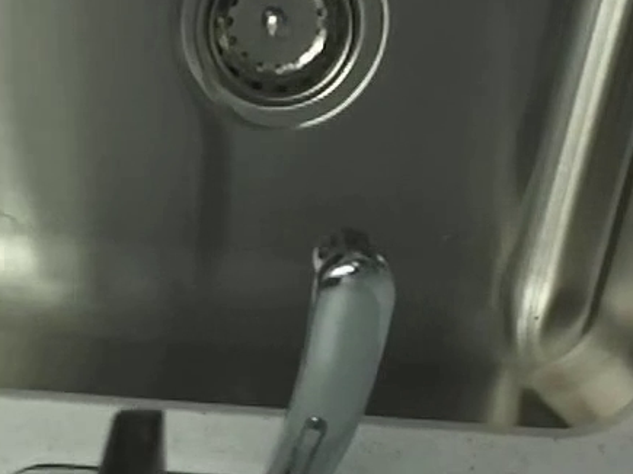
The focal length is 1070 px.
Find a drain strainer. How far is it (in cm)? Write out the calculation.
Pixel: (285, 2)
Endpoints: (182, 22), (384, 22)
Size in the image = 384 − 182 = 202 px
Physical size ≈ 11.5 cm
Distance = focal length × physical size / size in the image = 1070 × 11.5 / 202 = 60.9 cm
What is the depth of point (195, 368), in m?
0.58
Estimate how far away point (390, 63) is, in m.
0.61
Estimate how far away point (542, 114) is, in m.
0.62
